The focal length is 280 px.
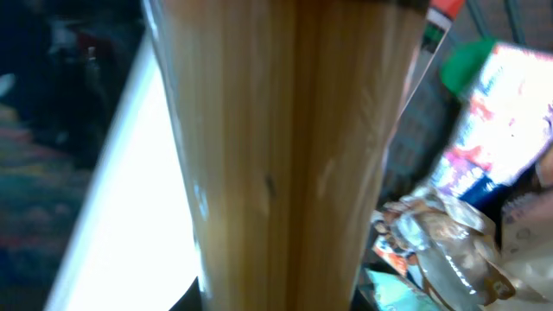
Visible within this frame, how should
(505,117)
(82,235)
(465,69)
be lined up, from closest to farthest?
(505,117), (465,69), (82,235)

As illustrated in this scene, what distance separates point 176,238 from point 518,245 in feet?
1.153

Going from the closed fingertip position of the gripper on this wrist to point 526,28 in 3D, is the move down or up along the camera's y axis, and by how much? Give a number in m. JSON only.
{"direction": "up", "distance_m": 0.190}

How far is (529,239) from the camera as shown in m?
0.214

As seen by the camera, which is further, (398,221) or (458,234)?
(398,221)

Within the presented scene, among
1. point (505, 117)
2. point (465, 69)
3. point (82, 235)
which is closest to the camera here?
point (505, 117)

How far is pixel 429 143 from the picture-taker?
0.383m

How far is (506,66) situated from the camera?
0.244m

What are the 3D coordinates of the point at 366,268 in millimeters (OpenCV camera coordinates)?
(119, 151, 376)

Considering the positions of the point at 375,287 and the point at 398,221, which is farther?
the point at 375,287

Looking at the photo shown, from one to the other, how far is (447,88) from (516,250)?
22.2cm

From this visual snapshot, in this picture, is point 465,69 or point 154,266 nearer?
point 465,69

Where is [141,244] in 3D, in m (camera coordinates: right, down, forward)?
(-0.170, 0.110, 0.344)

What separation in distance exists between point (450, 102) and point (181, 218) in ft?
1.274

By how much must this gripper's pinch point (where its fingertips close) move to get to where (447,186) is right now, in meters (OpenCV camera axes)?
(0.175, -0.002, 0.193)

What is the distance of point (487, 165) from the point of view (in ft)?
0.865

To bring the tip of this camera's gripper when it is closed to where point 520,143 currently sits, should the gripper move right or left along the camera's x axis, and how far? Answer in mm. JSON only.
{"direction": "right", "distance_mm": 215}

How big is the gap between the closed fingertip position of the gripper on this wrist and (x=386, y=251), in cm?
30.8

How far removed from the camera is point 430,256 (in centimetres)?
29.5

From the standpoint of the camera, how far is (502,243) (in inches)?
9.35

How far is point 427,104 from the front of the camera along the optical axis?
369 mm

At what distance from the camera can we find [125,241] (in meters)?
0.339

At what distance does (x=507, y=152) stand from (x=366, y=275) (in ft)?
0.719

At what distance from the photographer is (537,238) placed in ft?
0.686

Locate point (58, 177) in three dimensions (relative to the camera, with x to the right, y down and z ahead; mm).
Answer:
(-284, 28, 358)

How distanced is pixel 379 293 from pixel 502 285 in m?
0.140

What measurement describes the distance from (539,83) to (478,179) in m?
0.094
